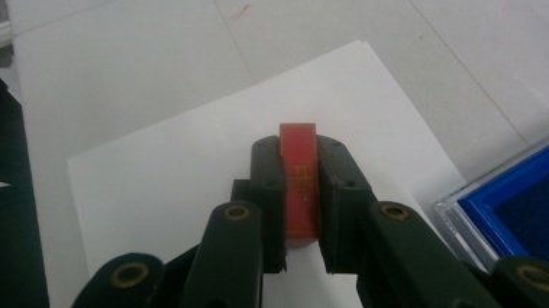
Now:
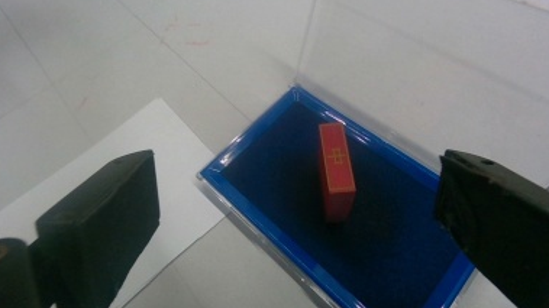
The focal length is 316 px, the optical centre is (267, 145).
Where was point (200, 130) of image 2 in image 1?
[428, 113]
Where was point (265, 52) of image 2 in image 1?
[540, 18]
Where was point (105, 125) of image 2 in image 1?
[275, 56]
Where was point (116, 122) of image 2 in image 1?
[293, 57]
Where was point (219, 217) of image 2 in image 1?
hidden
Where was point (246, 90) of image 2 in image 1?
[506, 71]
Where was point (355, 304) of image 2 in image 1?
out of view
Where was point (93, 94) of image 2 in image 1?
[259, 3]
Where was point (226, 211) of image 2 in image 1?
hidden
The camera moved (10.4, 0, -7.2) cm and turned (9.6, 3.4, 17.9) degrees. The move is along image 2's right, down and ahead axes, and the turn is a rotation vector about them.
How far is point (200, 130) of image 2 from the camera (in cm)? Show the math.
Match in image 1: (428, 113)
Lens distortion: small
Corrected for the turn = (428, 113) rotated by (-9.6, -3.4, -17.9) degrees = (394, 122)
Parallax in x = 394 - 200 = 194 px
Pixels from centre = 394 - 267 = 127 px
Depth = (focal length * move right - pixels from centre * move ahead) / parallax = (316 * 10.4 - 127 * (-7.2)) / 194 = (3286.4 - (-914.4)) / 194 = 4200.8 / 194 = 21.7 cm
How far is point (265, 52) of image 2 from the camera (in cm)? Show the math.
Match in image 1: (540, 18)
Lens distortion: small
Corrected for the turn = (540, 18) rotated by (-9.6, -3.4, -17.9) degrees = (454, 14)
Parallax in x = 454 - 265 = 189 px
Pixels from centre = 454 - 267 = 187 px
Depth = (focal length * move right - pixels from centre * move ahead) / parallax = (316 * 10.4 - 187 * (-7.2)) / 189 = (3286.4 - (-1346.4)) / 189 = 4632.8 / 189 = 24.5 cm
